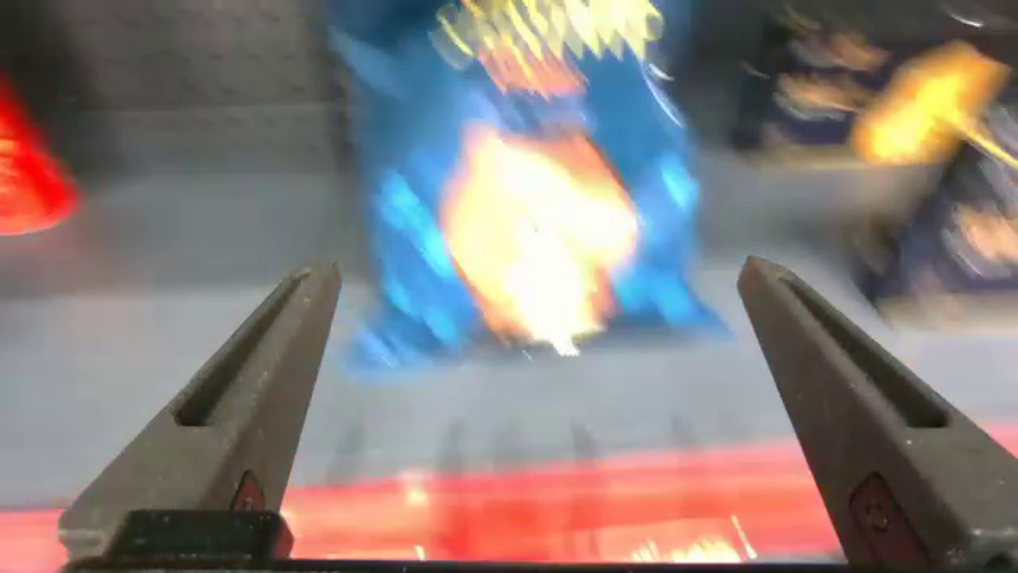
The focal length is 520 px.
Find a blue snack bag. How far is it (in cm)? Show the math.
Pixel: (520, 129)
Edges: (368, 184), (687, 167)
Size in the image = √((687 − 368)² + (184 − 167)²) = 319 px
Actual size ≈ 16.5 cm
Depth = focal length × actual size / size in the image = 520 × 16.5 / 319 = 26.9 cm
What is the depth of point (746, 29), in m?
0.42
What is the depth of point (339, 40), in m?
0.28
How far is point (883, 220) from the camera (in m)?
0.38
